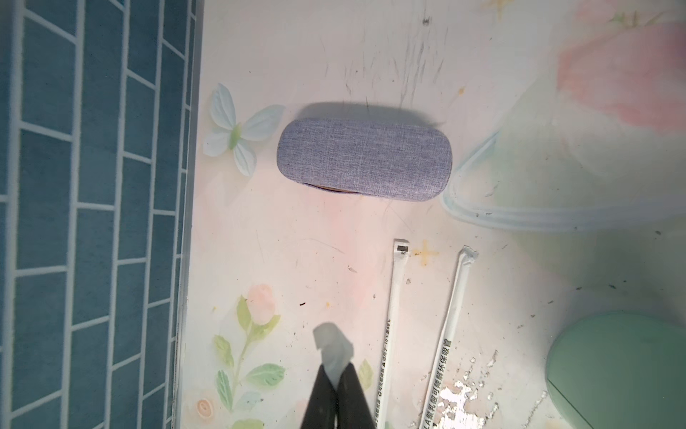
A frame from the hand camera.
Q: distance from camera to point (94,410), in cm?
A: 28.8 cm from the camera.
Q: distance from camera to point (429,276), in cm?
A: 23.0 cm from the camera.
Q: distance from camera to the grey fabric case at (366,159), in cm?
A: 21.1 cm from the camera.
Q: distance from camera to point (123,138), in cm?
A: 28.6 cm from the camera.
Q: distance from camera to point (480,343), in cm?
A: 21.8 cm from the camera.
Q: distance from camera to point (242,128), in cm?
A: 28.9 cm from the camera.
